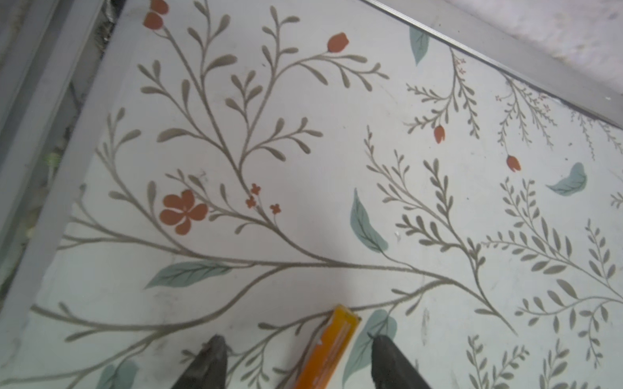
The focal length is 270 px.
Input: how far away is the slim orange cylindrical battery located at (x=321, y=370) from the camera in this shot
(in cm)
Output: 10cm
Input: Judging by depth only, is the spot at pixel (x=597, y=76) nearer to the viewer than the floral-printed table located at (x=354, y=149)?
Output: no
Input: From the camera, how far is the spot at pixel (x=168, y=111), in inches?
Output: 4in
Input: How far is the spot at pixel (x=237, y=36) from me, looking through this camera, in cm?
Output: 11cm
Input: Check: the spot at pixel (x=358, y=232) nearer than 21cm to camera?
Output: yes
